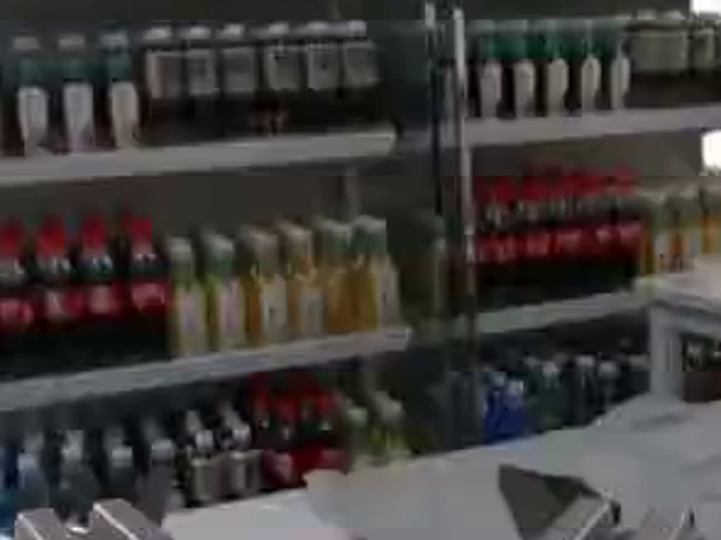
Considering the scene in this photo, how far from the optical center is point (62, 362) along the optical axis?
51.08 inches

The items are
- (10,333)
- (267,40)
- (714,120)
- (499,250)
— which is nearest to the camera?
(10,333)

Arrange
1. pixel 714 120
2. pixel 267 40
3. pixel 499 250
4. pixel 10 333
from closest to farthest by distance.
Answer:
pixel 10 333 → pixel 267 40 → pixel 499 250 → pixel 714 120

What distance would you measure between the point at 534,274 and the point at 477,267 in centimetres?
14.0

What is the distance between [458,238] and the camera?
139.0 cm

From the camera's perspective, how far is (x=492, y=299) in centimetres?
159.2

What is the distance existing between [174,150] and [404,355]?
58.0 cm

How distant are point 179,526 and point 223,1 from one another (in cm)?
124.1

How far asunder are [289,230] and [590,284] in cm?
63.2

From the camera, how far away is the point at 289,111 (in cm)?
146.5

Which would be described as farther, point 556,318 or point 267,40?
point 556,318

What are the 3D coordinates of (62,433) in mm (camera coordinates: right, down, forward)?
(-537, 294, 1403)

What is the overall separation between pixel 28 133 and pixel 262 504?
2.937ft

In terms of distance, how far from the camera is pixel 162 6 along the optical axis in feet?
5.121

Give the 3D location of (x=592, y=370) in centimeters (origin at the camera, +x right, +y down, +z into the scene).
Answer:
(46.1, 20.2, 166.1)

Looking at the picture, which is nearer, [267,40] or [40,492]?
[40,492]

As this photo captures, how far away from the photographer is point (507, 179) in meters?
1.732

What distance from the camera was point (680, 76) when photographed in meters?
1.755

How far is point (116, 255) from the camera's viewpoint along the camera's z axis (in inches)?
52.89

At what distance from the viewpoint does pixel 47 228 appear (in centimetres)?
140.0

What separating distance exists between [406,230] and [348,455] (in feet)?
1.394

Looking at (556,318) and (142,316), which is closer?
(142,316)

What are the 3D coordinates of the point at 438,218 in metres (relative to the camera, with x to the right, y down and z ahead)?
(0.130, -0.087, 1.397)
